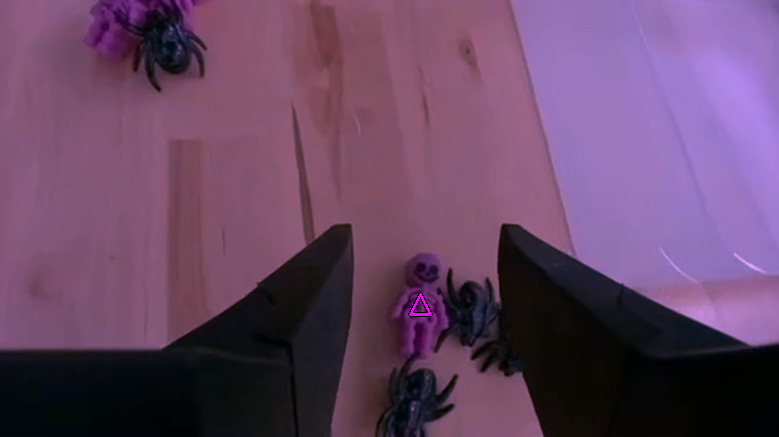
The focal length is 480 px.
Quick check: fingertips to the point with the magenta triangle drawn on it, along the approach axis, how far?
3.9 centimetres.
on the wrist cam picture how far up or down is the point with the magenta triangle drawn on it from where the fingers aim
4.1 centimetres down.
